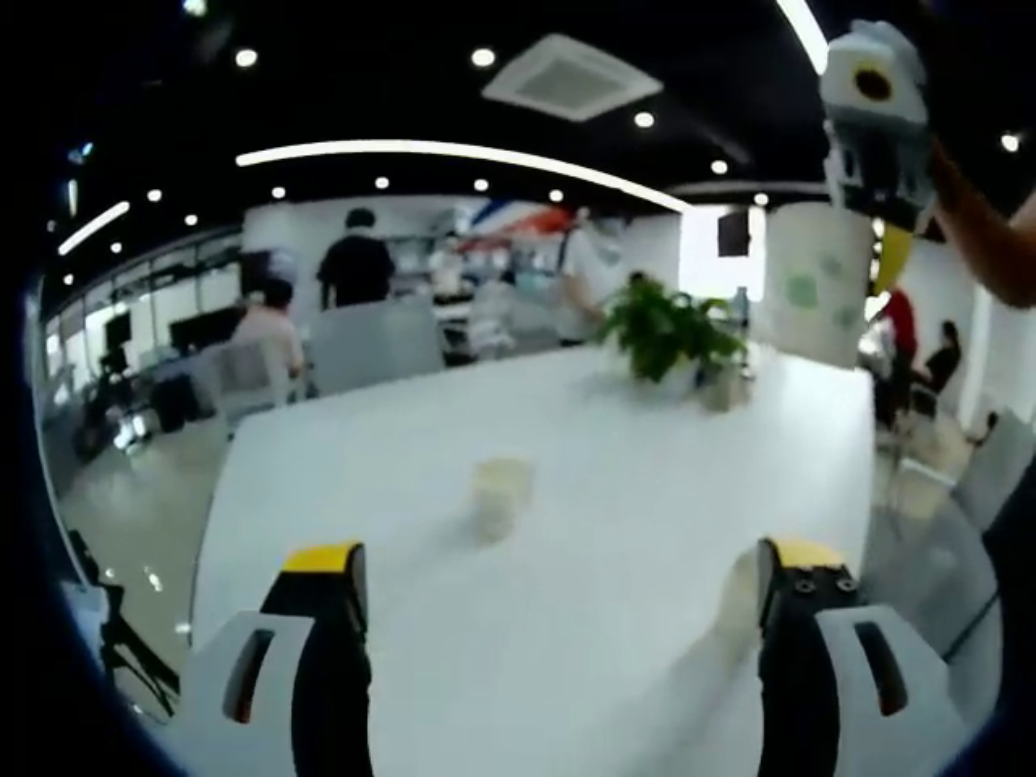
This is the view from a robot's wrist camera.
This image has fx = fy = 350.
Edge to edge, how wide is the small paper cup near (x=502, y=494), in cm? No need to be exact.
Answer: 7 cm.
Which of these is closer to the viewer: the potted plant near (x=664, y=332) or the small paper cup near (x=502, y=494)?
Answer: The small paper cup.
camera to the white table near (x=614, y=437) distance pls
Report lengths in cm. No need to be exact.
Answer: 67 cm.
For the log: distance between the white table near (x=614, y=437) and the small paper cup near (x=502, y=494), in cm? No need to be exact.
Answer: 35 cm.
